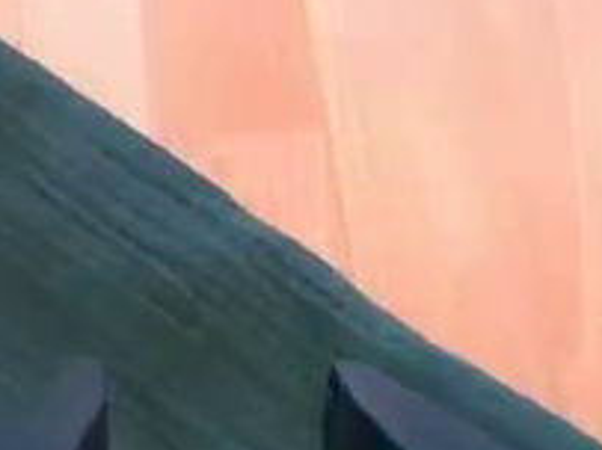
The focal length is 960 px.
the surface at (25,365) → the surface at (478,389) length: 4.2 inches.
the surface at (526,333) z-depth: 10.1 inches.
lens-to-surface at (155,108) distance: 10.2 inches.
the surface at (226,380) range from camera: 8.9 inches.
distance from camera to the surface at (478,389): 9.4 inches.
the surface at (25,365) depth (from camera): 8.8 inches.
